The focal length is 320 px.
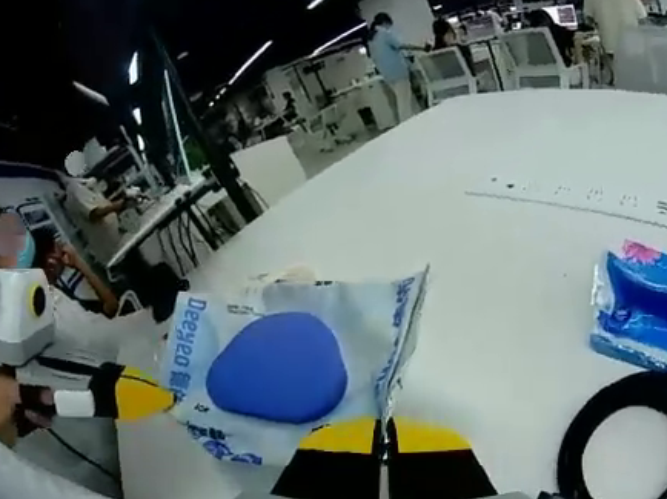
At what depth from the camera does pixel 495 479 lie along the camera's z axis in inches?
5.09

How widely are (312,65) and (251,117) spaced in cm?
137.3

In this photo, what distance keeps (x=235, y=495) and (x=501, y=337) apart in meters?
0.241

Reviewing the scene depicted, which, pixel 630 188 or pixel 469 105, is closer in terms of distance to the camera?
pixel 630 188

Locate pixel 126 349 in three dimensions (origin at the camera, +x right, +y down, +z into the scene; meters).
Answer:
(-0.417, 0.185, 0.526)

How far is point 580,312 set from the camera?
18.3 centimetres

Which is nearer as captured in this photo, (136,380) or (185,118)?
(136,380)

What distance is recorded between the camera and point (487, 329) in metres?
0.219

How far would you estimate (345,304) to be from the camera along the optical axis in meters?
0.183

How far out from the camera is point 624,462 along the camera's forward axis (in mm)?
89

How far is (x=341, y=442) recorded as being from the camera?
3.17 inches

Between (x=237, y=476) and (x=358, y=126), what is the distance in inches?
195.09

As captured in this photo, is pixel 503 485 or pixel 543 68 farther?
pixel 543 68

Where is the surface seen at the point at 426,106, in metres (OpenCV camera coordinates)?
(1.017, -1.665, 3.376)

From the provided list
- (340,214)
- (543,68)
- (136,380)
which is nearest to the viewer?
(136,380)

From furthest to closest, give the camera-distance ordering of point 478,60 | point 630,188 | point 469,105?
1. point 478,60
2. point 469,105
3. point 630,188

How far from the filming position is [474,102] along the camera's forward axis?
2.649ft

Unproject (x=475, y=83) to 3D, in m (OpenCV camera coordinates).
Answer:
(1.176, -1.477, 2.367)

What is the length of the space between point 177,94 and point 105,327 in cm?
63.2

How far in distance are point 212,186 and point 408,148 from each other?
44.3 centimetres

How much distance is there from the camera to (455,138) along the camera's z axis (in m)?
0.593

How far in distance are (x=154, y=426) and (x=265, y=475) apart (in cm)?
19.9

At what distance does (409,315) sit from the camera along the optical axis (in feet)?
0.496
